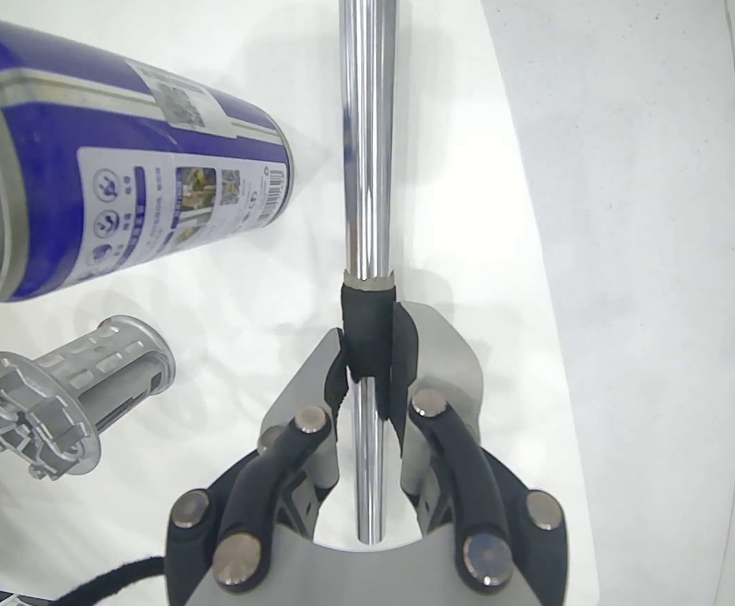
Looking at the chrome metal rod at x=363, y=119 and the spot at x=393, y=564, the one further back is the chrome metal rod at x=363, y=119.
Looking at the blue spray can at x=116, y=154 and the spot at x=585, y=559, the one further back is the spot at x=585, y=559.
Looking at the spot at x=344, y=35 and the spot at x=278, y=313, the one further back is the spot at x=278, y=313.
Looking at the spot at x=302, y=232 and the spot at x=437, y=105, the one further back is the spot at x=302, y=232.
